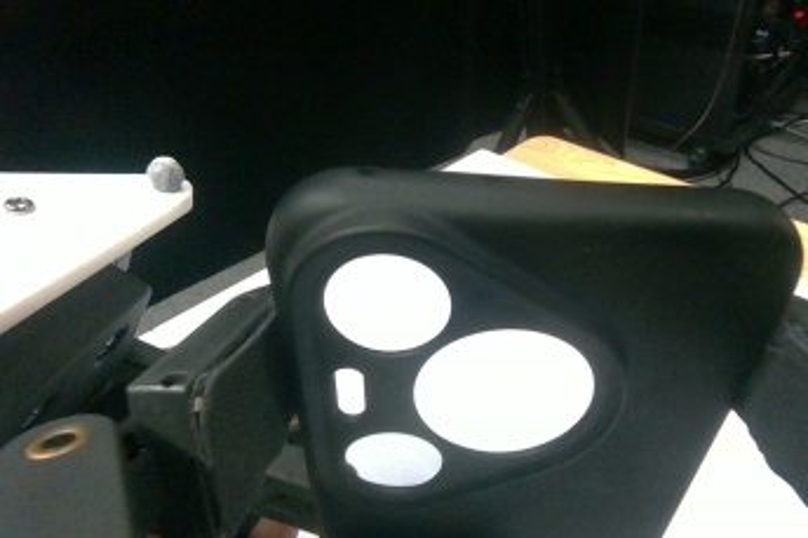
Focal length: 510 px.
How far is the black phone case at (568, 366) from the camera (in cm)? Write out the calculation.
Actual span ≈ 7.3 cm
Edge pixels: (292, 366), (752, 366)
Span in the image = 752 − 292 = 460 px
Depth = focal length × actual span / span in the image = 510 × 7.3 / 460 = 8.1 cm
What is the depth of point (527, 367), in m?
0.08
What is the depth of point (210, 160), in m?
1.02
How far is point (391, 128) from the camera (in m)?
1.31
